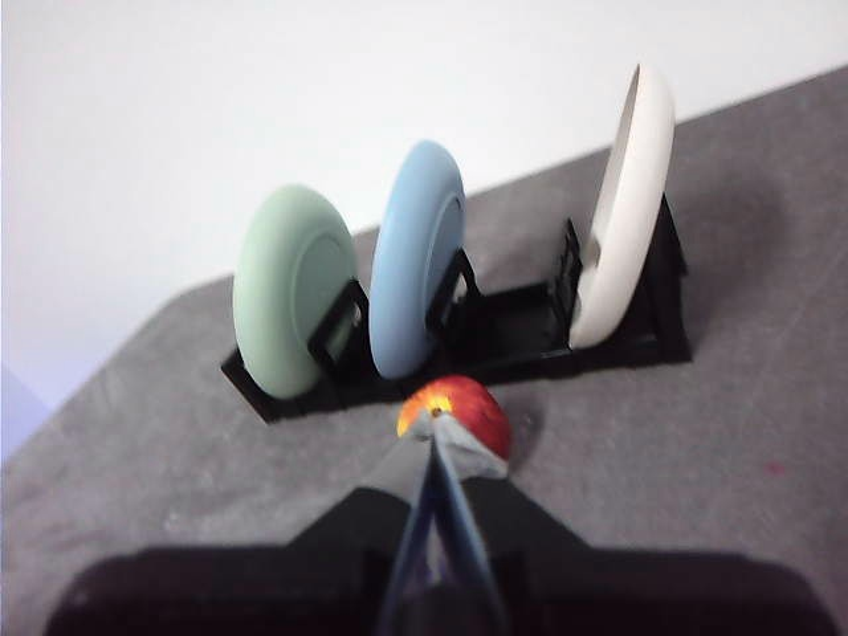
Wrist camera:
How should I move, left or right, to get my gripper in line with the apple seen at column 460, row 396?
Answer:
right
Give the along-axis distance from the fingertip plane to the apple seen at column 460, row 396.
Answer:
22.1cm
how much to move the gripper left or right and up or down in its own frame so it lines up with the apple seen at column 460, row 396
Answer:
1.7cm to the right, 11.3cm down
